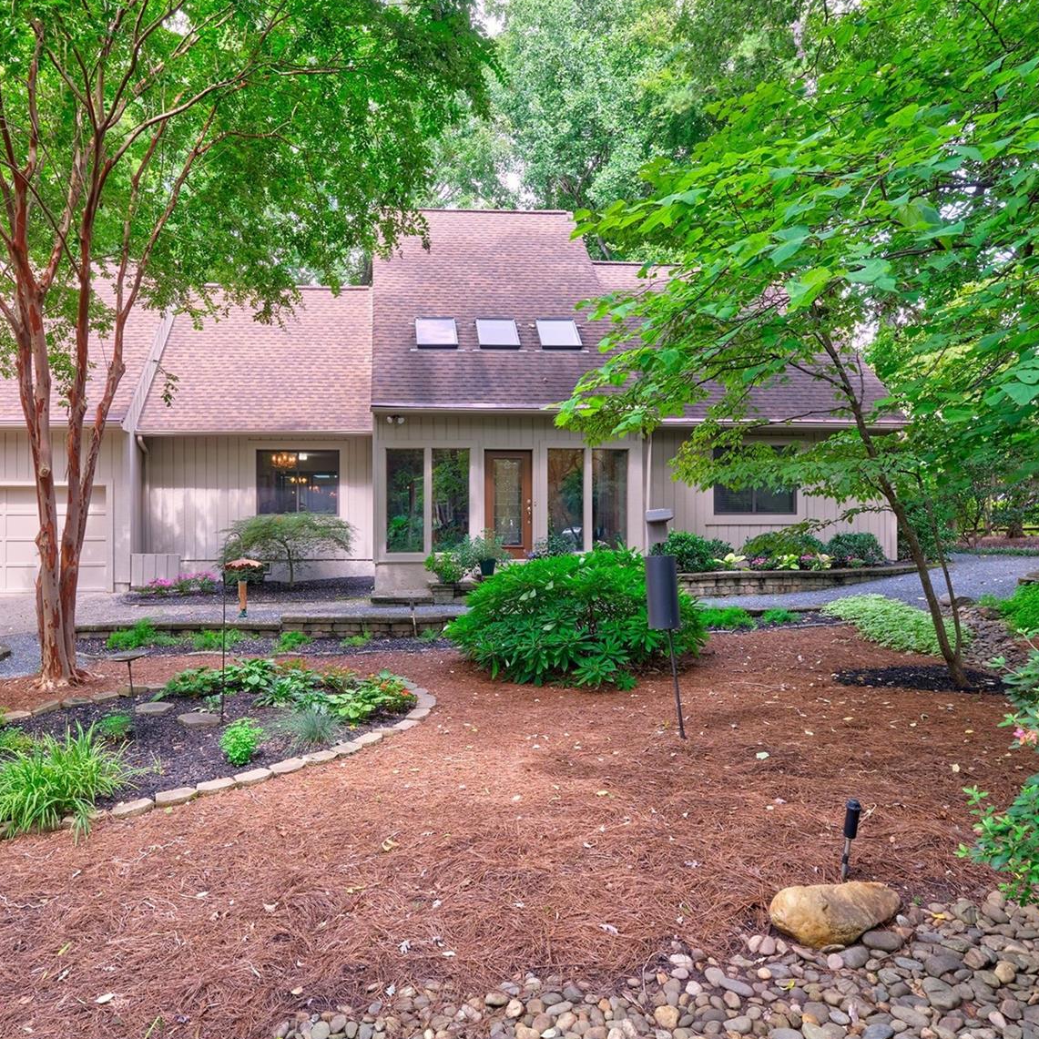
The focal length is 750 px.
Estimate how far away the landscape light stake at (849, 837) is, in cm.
257.0
